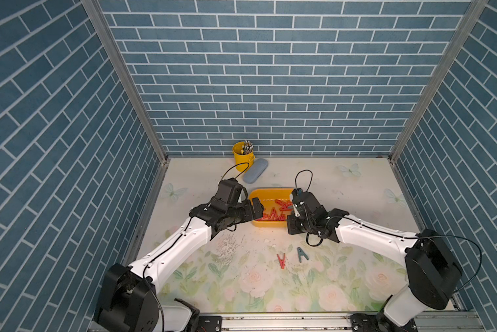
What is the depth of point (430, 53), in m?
0.885
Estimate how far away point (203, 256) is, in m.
0.907
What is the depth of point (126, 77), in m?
0.918
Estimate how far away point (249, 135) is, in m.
1.166
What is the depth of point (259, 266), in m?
0.883
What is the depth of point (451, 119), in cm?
88.8
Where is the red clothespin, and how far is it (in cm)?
(282, 262), 88.5 cm
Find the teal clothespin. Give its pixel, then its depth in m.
(299, 251), 0.909 m
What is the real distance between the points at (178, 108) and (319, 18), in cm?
65.6
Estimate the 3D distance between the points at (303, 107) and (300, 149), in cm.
25.2
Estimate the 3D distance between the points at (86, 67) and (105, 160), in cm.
29.3
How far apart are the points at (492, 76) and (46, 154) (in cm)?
125.3
